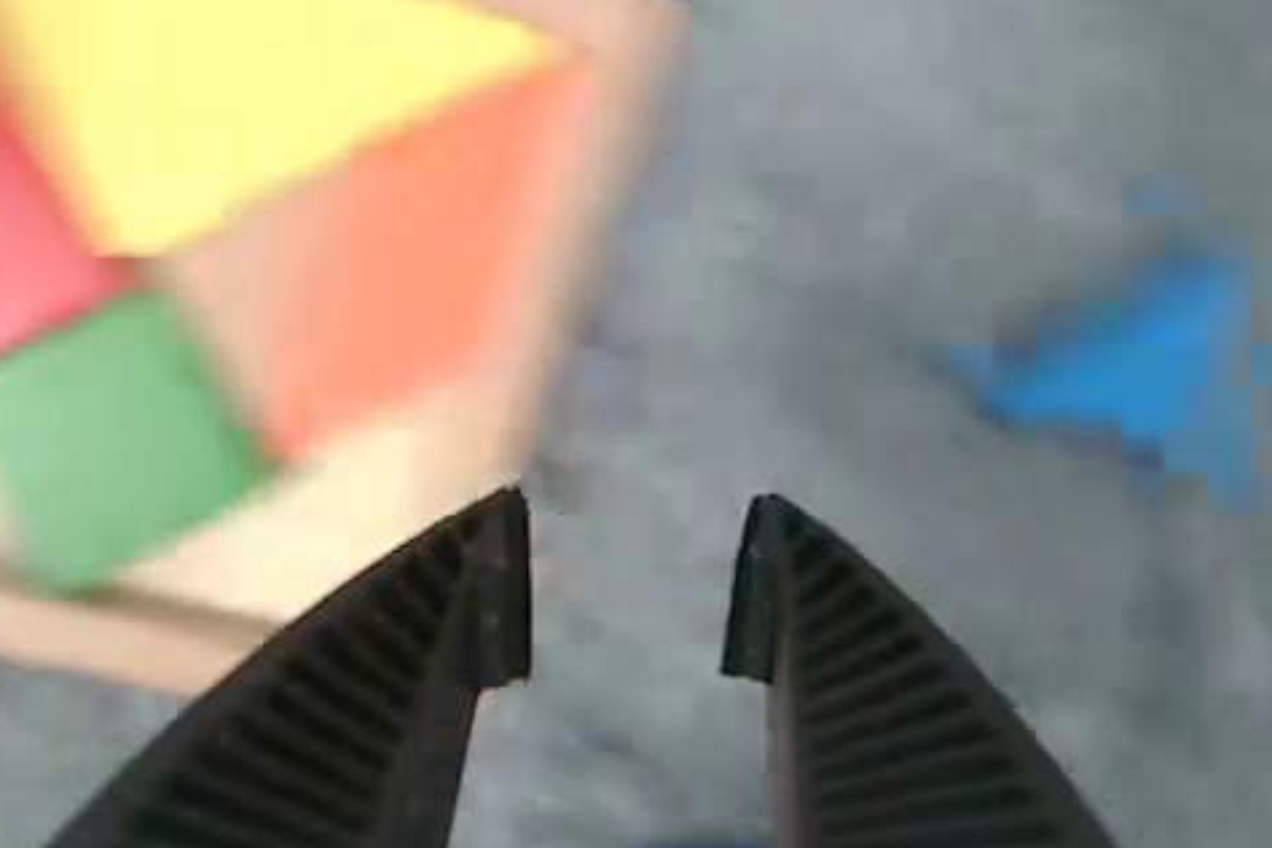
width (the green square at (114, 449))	0.035 m
